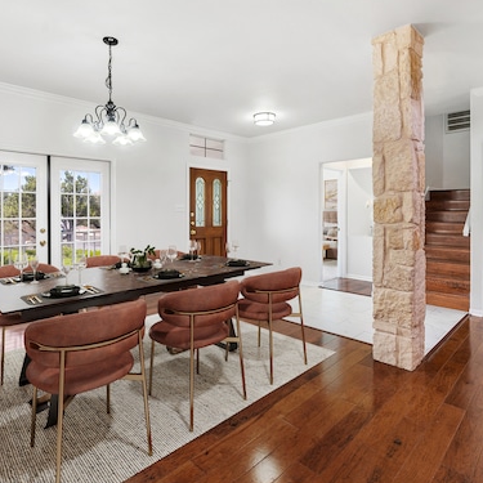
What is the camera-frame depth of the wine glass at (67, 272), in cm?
261.4
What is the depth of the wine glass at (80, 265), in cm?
263.7
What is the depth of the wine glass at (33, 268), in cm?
263.9
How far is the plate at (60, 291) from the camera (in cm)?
212.5
